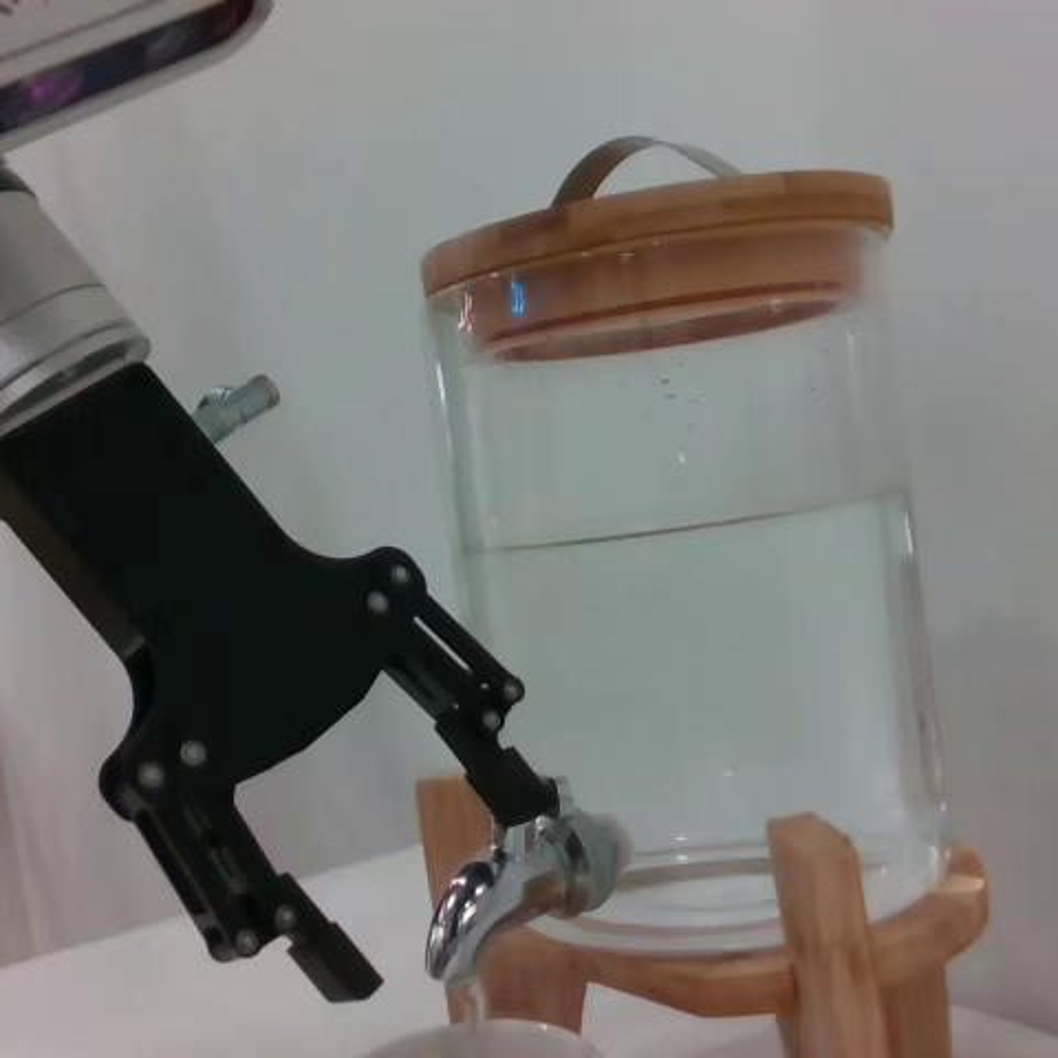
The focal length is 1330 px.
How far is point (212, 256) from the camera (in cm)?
109.3
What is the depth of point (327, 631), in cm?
31.8
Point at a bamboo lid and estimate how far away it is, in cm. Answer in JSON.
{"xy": [655, 252], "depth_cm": 37.9}
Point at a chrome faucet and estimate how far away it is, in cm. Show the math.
Position in the image: (508, 873)
Edges: (440, 981), (599, 816)
Span in the image = √((599 - 440)² + (981 - 816)²) = 229 px
Actual span ≈ 6.6 cm
Distance from the camera = focal length · actual span / span in the image = 1330 · 6.6 / 229 = 38.3 cm
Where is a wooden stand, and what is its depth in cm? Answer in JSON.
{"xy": [818, 929], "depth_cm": 36.1}
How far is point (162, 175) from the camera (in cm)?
115.5
